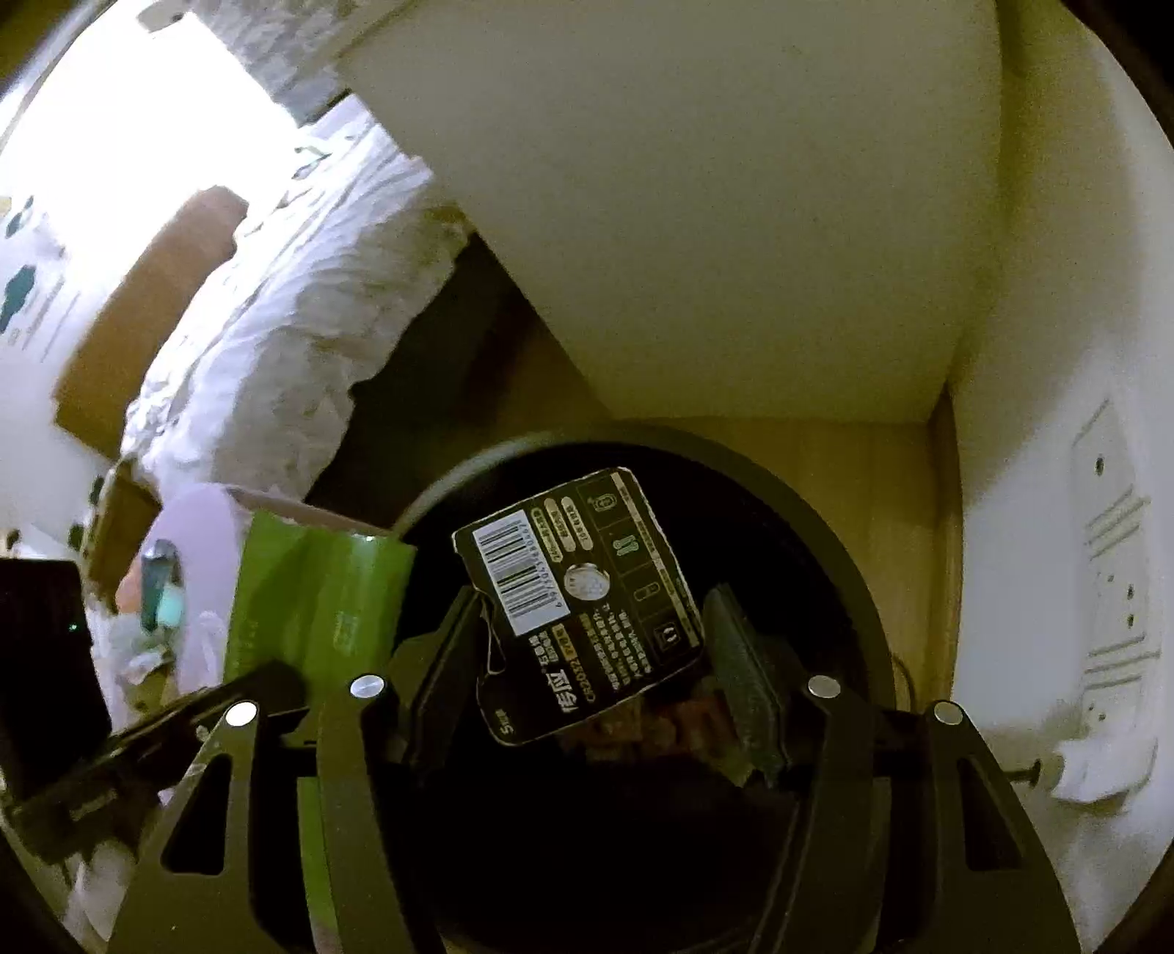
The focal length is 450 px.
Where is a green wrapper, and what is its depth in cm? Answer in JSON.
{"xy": [316, 602], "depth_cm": 13.0}
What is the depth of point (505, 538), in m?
0.14
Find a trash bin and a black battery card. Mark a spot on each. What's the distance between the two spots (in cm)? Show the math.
Trash bin: at (801, 539), depth ~ 16.8 cm
Black battery card: at (580, 602), depth ~ 12.8 cm
Difference across the image ~ 8.9 cm
Depth difference = 16.8 - 12.8 = 4.0 cm
Straight-line distance = sqrt(difference across the image**2 + depth difference**2) = sqrt(8.9**2 + 4.0**2) = 9.8 cm
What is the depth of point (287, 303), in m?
0.56
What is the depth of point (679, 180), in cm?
36.0
